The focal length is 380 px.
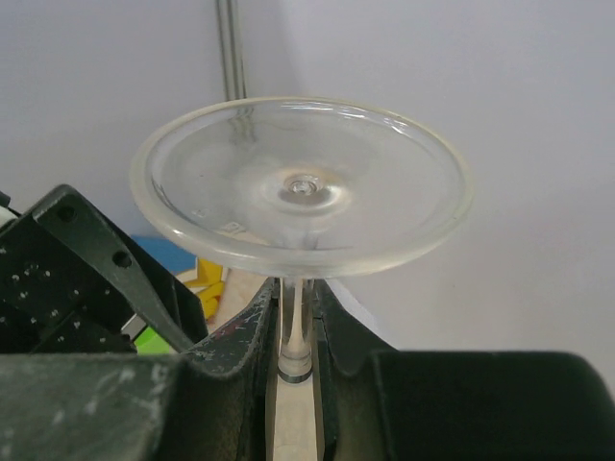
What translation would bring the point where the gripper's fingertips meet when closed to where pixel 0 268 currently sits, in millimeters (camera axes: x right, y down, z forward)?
(-141, -4, 26)

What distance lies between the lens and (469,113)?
394 millimetres

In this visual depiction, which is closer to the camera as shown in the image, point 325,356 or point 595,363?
point 325,356

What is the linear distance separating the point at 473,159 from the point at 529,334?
0.692 ft

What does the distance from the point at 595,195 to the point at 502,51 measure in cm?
15.4

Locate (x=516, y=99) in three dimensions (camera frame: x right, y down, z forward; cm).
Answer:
(19.5, -12.6, 34.8)

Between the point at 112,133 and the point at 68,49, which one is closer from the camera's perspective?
the point at 68,49

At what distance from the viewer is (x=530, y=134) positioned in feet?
1.147

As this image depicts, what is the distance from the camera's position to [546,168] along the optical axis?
0.349 m

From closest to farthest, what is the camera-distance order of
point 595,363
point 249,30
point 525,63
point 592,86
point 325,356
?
point 325,356, point 592,86, point 525,63, point 595,363, point 249,30

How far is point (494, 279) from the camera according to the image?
442 mm

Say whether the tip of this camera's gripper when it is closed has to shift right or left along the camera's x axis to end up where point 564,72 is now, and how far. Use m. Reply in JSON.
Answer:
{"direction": "right", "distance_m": 0.218}

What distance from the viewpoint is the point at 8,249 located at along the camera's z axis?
0.175m

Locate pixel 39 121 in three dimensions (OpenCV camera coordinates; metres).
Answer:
(-0.437, -0.183, 0.608)

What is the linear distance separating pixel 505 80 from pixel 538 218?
0.138 meters

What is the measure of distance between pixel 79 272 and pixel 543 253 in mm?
405

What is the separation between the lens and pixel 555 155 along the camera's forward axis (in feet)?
1.109

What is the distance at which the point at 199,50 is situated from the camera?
0.693 meters

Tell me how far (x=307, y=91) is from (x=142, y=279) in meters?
0.499

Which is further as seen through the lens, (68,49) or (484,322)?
(68,49)

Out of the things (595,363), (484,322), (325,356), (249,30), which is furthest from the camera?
(249,30)

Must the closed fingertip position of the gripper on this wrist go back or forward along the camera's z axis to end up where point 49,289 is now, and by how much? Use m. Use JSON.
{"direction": "forward", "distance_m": 0.040}

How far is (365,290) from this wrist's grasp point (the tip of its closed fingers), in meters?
0.549

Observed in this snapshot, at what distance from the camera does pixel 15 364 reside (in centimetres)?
3.3

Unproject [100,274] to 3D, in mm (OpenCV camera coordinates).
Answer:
(-100, 20, 181)

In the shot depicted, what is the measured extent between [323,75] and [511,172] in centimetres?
31.2

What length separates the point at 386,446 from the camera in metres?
0.034
